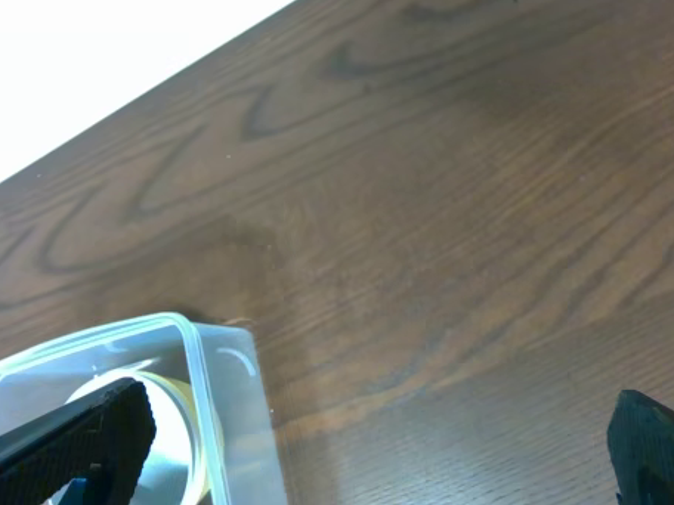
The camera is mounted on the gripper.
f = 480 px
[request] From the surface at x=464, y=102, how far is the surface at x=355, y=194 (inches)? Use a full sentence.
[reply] The surface at x=464, y=102 and the surface at x=355, y=194 are 4.3 in apart.
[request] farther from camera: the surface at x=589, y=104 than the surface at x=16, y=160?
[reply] no
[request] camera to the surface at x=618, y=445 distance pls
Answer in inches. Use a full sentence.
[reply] Seen from the camera, the surface at x=618, y=445 lies at a depth of 3.5 in.
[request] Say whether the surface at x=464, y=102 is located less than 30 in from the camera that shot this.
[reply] yes
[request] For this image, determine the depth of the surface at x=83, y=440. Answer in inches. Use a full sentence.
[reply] Seen from the camera, the surface at x=83, y=440 lies at a depth of 3.2 in.
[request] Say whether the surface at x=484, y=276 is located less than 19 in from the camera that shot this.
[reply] yes
